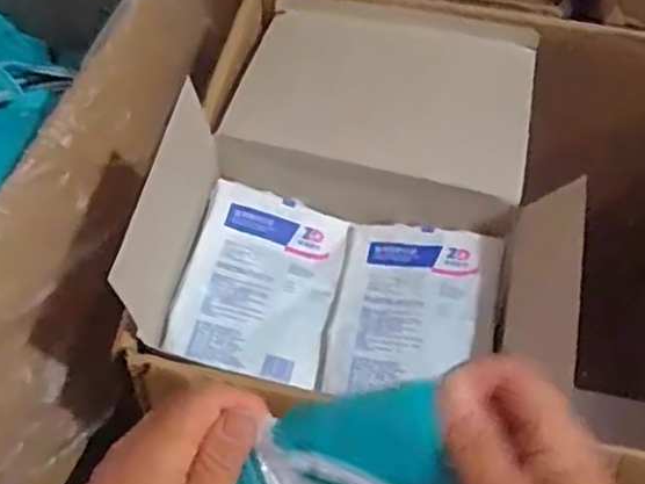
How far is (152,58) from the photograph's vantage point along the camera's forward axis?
698mm

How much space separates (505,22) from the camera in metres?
0.715

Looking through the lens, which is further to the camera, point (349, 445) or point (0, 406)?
point (0, 406)

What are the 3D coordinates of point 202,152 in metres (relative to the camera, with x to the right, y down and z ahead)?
(-0.097, -0.072, 0.597)

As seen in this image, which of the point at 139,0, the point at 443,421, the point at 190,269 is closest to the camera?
the point at 443,421

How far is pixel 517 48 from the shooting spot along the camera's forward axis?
70.4 cm

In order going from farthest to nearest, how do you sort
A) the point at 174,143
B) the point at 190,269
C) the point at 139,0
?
the point at 139,0 > the point at 190,269 > the point at 174,143

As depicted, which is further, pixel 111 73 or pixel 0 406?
pixel 111 73

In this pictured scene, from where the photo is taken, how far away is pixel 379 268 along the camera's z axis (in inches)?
24.52

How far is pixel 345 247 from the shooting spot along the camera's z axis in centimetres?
64.3

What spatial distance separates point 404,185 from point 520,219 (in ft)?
0.354

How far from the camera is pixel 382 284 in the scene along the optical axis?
2.007 feet

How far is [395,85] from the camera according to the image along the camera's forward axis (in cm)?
69.6

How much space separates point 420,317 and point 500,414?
0.304 m

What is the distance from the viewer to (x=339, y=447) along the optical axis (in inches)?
11.74

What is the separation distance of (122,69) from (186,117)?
0.487 feet

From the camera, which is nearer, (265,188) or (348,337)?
(348,337)

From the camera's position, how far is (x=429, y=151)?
649mm

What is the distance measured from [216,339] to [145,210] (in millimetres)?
133

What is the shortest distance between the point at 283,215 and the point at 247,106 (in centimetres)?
10.2

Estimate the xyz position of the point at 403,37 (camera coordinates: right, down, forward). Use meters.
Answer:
(0.080, -0.202, 0.725)

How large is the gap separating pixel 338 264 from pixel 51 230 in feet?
0.786

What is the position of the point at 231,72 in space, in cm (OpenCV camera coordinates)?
(-8.3, -15.4, 67.0)
